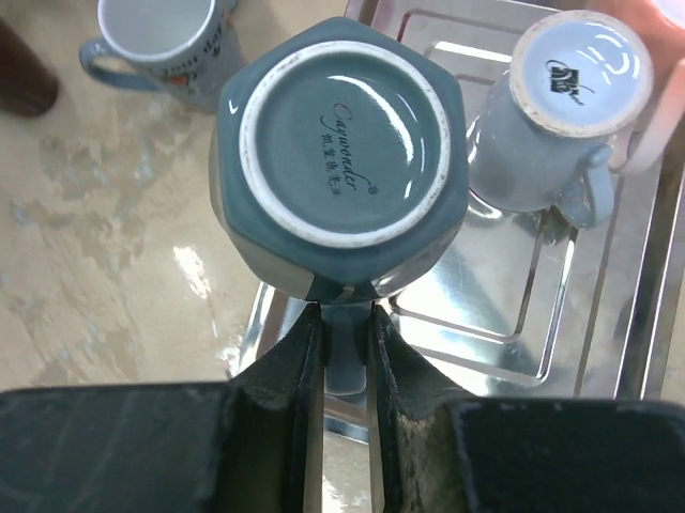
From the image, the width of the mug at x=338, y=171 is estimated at 6.1 centimetres.
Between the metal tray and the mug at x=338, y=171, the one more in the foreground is the mug.
